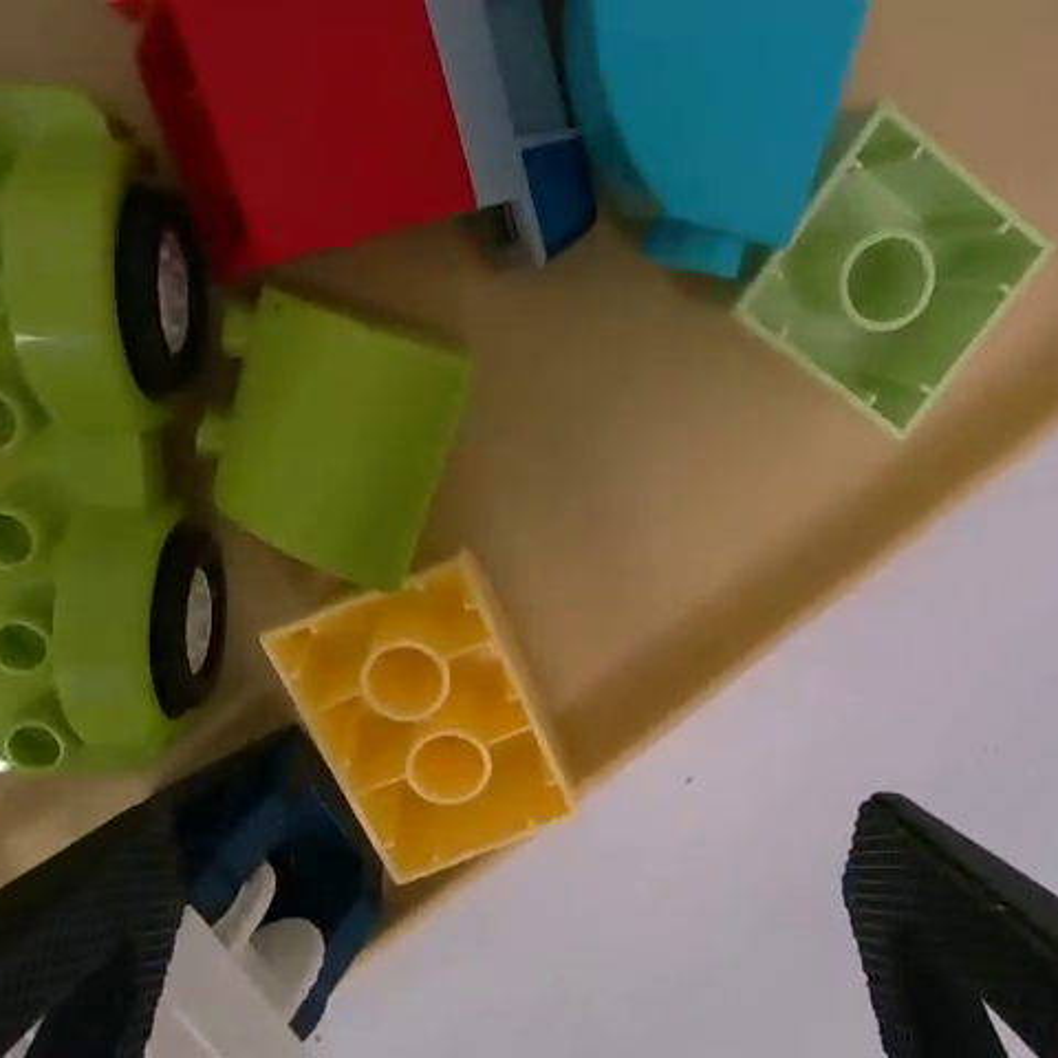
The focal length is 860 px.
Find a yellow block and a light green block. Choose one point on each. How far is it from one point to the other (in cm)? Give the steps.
Yellow block: at (408, 684), depth ≈ 13.1 cm
Light green block: at (907, 258), depth ≈ 11.6 cm
Offset across the image ≈ 9.2 cm
Depth offset = 13.1 - 11.6 = 1.5 cm
Distance = √(offset across the image² + depth offset²) = √(9.2² + 1.5²) = 9.3 cm
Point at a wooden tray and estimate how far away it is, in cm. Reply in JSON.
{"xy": [662, 494], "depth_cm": 14.5}
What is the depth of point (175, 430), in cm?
13.6
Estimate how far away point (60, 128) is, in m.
0.106
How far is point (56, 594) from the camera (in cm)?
12.0
